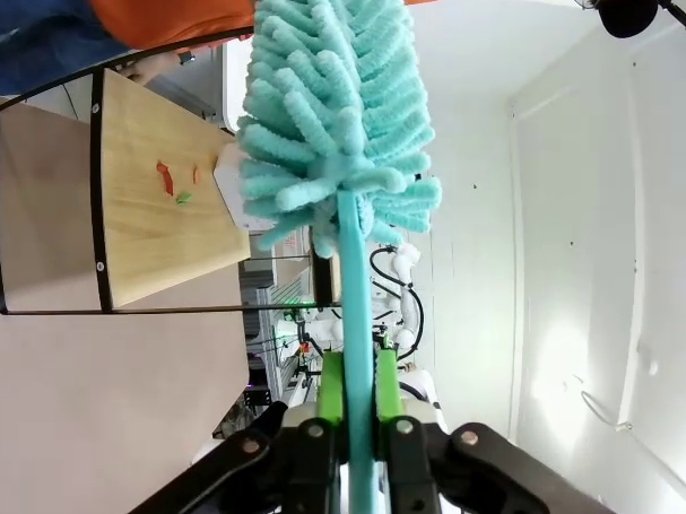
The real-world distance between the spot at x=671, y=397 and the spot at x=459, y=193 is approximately 2.53 meters.
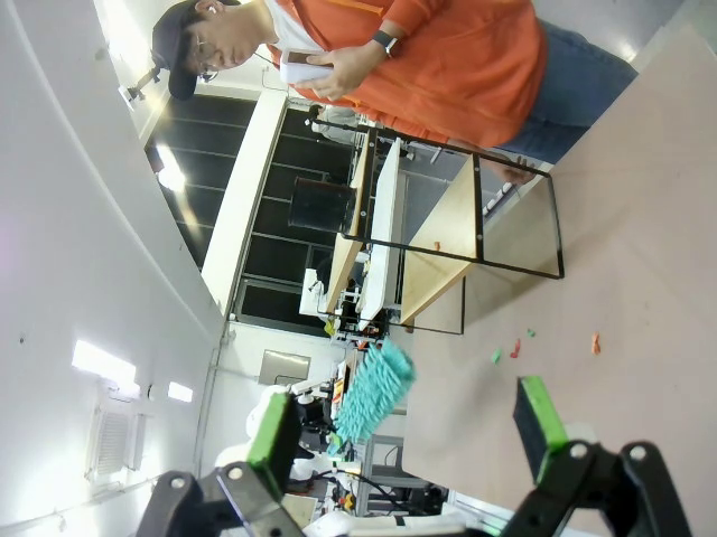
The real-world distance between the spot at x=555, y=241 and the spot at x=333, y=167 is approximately 4.58 meters.
